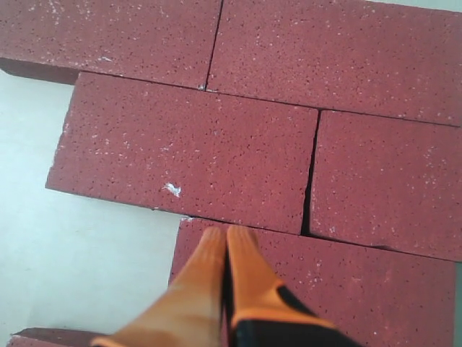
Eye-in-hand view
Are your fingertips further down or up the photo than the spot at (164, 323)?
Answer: up
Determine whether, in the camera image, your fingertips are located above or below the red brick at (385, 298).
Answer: above
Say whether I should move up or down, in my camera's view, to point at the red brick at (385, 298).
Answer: down
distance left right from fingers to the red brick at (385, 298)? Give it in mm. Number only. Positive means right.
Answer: 131
